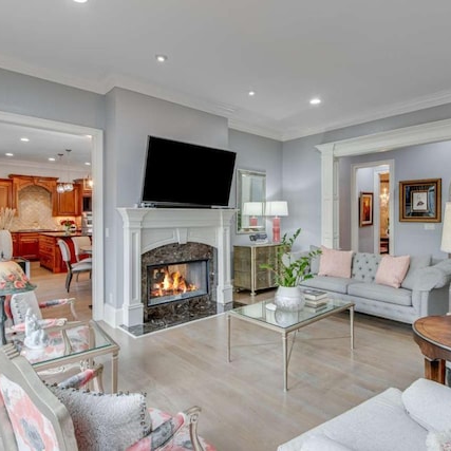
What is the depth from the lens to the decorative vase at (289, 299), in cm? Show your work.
Opposite edges: (274, 299), (304, 299)
Physical size across the line of sight ≈ 27.9 cm
Apparent size = 304 − 274 = 30 px
Focal length ≈ 330 px
Distance from the camera = focal length × physical size ÷ apparent size = 330 × 27.9 ÷ 30 = 306.9 cm
